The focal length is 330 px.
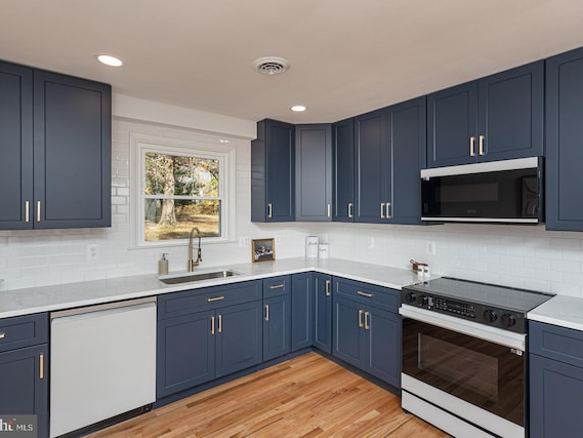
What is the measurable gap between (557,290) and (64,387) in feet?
10.9

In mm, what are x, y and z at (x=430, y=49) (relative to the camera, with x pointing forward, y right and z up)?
(1918, 807, 979)

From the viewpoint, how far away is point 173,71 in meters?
2.23

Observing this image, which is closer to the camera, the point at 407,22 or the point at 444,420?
the point at 407,22

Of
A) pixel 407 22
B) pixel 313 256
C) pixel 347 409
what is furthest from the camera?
pixel 313 256

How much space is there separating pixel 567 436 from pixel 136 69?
330cm

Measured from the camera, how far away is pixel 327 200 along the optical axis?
355 centimetres

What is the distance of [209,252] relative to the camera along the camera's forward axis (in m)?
3.37

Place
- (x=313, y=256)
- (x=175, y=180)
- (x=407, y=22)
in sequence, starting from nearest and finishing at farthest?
(x=407, y=22), (x=175, y=180), (x=313, y=256)

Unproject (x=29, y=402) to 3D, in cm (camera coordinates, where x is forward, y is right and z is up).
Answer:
(199, -156, -109)

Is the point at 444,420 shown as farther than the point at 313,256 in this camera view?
No

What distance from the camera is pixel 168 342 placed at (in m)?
2.50

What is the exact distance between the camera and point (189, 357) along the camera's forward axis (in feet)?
8.54

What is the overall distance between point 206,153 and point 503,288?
112 inches

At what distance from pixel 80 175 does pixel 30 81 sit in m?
0.66

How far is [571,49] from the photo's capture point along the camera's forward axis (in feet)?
6.33

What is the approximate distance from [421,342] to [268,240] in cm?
197

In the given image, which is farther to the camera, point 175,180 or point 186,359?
point 175,180

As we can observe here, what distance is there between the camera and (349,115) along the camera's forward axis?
3.28 metres

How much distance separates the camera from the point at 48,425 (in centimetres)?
205

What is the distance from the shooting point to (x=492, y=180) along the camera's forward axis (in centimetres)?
223

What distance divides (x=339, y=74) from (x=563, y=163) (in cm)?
149

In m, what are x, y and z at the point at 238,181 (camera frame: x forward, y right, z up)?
(3.58, -0.57, 0.41)
